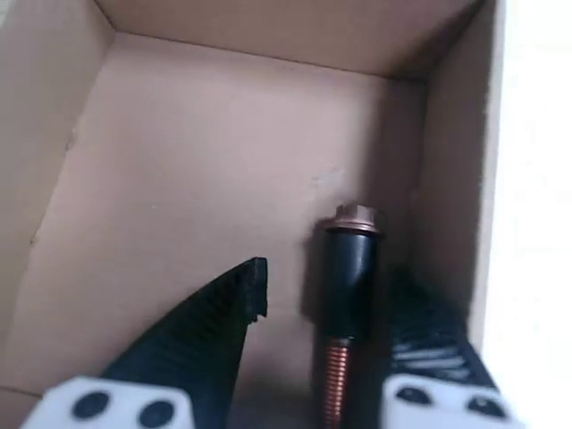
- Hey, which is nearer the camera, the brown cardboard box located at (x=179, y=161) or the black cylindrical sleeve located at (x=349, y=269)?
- the black cylindrical sleeve
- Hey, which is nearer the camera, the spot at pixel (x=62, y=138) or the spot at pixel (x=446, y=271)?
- the spot at pixel (x=446, y=271)
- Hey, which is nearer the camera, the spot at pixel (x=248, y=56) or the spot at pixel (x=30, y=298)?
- the spot at pixel (x=30, y=298)
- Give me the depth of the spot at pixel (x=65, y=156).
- approximately 16.2 centimetres
